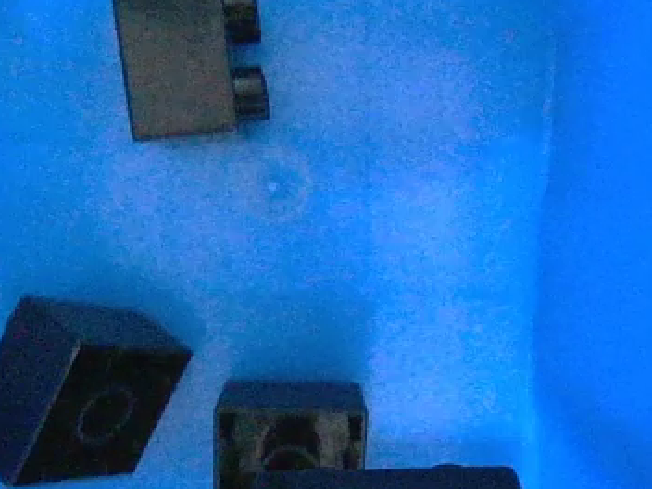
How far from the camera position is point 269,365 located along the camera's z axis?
0.171 metres

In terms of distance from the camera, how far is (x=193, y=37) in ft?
0.436

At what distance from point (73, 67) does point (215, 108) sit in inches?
1.82

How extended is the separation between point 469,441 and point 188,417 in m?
0.068

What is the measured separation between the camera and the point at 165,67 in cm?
13.3

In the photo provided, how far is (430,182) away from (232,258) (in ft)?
0.159

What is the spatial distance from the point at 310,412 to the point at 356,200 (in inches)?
1.94

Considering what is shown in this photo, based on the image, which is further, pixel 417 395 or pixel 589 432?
pixel 417 395

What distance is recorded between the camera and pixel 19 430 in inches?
5.45

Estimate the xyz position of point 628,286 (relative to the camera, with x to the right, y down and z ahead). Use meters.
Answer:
(0.054, 0.007, 0.125)

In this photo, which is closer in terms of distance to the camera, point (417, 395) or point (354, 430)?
point (354, 430)

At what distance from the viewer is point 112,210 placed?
0.166 metres

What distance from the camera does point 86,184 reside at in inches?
6.50

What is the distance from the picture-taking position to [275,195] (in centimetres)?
16.7

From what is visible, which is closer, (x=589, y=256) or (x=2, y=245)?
(x=589, y=256)

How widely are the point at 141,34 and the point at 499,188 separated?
0.084 metres

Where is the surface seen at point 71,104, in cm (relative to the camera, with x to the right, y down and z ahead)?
(-5.4, -3.0, 16.3)

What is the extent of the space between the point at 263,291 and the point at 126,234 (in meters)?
0.033

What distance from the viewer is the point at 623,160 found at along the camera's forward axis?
0.129 m

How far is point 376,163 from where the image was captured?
0.167 meters

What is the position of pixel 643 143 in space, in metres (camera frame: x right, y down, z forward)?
(0.054, -0.017, 0.122)
